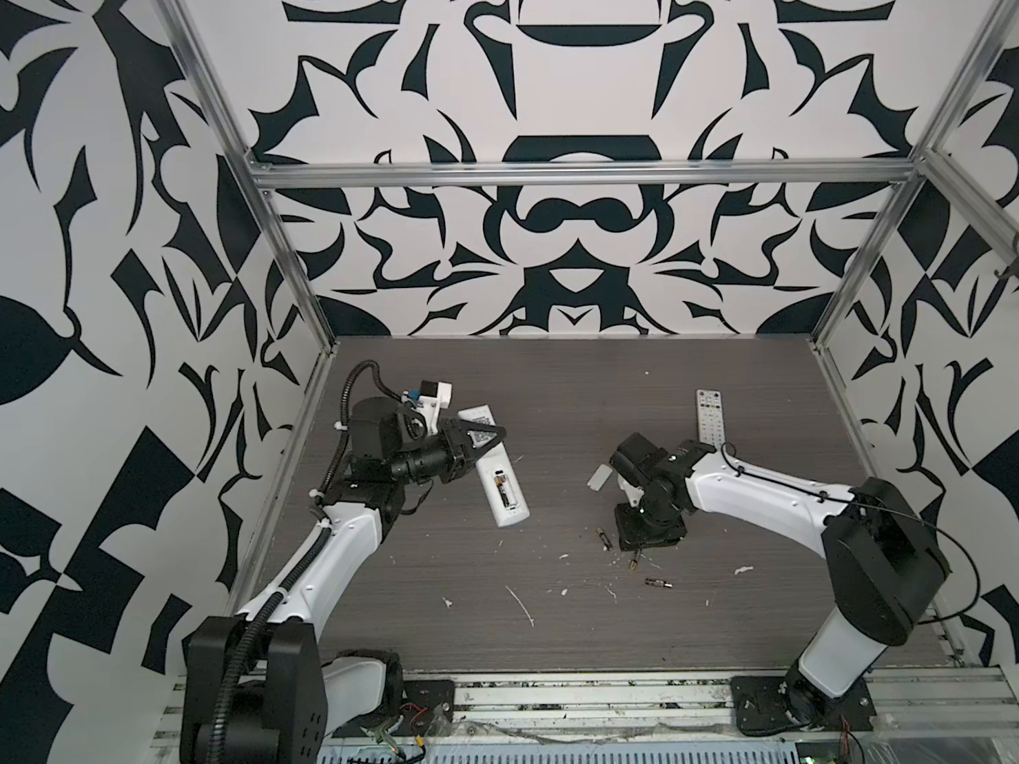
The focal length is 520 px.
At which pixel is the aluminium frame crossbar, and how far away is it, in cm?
(261, 173), 93.9 cm
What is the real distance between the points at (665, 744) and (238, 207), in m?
1.143
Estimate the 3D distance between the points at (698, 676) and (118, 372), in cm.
91.1
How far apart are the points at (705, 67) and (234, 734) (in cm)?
101.5
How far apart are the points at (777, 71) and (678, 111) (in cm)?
16.1
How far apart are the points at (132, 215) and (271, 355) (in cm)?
38.7
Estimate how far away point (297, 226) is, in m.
1.044
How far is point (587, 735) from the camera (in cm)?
73.1
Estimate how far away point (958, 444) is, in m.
0.865
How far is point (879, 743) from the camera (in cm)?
71.8
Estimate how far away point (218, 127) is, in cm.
86.8
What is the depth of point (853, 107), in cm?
88.0
